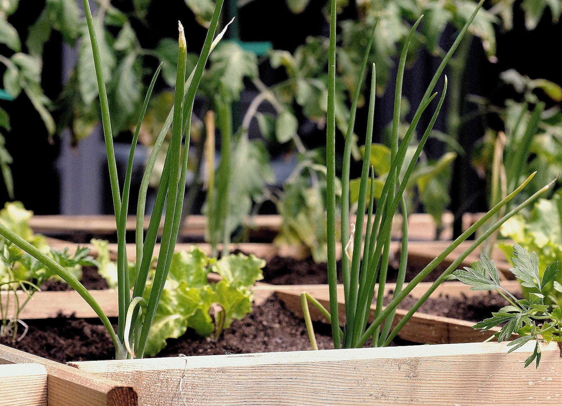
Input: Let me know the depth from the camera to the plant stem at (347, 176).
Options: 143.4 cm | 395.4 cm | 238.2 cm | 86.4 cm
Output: 86.4 cm
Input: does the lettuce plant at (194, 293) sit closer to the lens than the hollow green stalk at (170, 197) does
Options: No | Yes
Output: No
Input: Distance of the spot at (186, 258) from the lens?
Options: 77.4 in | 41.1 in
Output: 41.1 in
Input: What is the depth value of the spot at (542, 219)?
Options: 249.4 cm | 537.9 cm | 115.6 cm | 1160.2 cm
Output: 115.6 cm
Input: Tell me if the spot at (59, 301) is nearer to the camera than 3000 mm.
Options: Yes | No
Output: Yes
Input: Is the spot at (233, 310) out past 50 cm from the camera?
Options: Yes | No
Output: Yes
